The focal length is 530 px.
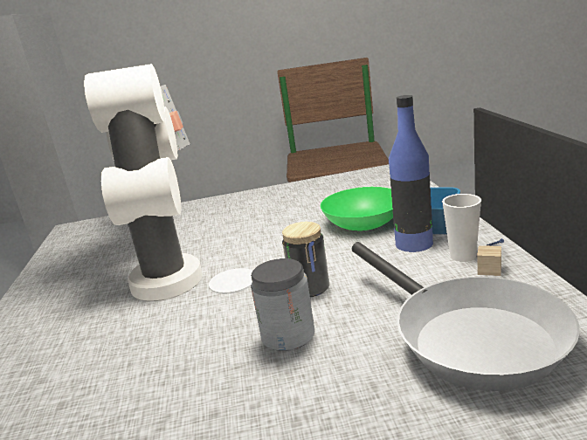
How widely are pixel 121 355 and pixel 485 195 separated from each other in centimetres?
119.2

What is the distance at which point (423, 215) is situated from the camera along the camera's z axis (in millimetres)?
1026

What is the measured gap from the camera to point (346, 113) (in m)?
2.506

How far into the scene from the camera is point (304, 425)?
0.665 metres

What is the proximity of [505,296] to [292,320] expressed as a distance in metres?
0.335

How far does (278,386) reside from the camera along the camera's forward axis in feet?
2.433

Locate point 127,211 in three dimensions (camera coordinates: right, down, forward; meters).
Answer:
(-0.299, -0.015, 0.969)

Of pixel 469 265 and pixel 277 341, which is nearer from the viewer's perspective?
pixel 277 341

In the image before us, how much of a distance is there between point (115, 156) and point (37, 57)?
1720 millimetres

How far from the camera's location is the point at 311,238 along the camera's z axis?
0.910 metres

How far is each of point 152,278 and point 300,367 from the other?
0.399 meters

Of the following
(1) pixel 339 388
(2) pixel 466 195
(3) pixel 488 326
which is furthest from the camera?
(2) pixel 466 195

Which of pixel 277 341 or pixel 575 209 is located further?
pixel 575 209

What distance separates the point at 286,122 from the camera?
252.4cm

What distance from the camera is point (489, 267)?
92.4cm

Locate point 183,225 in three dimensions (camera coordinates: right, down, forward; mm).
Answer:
(-284, 15, 1378)

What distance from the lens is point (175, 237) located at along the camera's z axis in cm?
103.8
